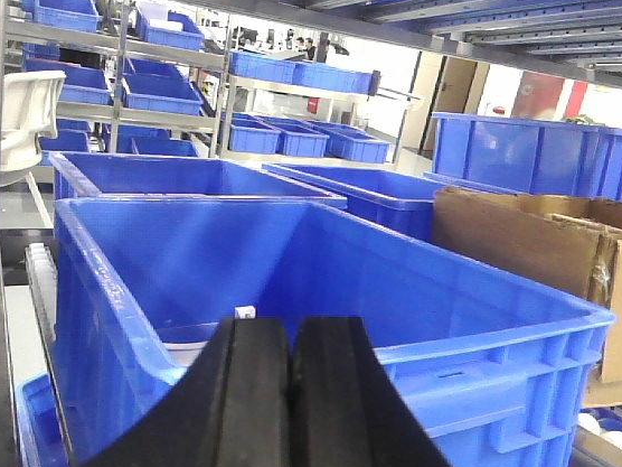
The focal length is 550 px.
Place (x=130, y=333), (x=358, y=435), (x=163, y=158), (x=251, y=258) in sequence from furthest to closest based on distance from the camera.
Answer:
(x=163, y=158), (x=251, y=258), (x=130, y=333), (x=358, y=435)

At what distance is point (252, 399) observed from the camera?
9.2 cm

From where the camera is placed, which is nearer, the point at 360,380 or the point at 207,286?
the point at 360,380

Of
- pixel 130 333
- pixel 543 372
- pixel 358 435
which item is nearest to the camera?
pixel 358 435

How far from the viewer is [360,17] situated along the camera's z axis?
44.16 inches

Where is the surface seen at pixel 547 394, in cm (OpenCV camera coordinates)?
(15.3, 10.4, 37.8)

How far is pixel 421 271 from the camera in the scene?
0.552 meters

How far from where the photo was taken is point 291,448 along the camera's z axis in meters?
0.085

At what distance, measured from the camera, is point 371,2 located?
107.7 centimetres

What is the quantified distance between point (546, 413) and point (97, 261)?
1.045 ft

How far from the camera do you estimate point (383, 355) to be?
30.0cm

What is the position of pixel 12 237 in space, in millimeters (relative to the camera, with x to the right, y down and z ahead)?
(-541, 8, 983)

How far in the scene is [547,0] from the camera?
0.885 metres

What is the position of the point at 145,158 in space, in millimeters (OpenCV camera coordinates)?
(-326, -148, 1070)

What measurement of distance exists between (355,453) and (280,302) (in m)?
0.660

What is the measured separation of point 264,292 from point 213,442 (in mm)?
646

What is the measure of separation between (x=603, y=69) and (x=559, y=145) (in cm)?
50.3

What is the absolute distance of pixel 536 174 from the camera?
1.207 metres

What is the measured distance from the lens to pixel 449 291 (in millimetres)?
522

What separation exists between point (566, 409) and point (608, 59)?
3.910 ft

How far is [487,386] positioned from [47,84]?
7.508ft

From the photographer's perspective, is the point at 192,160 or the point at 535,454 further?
the point at 192,160

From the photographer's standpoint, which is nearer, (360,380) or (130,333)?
(360,380)
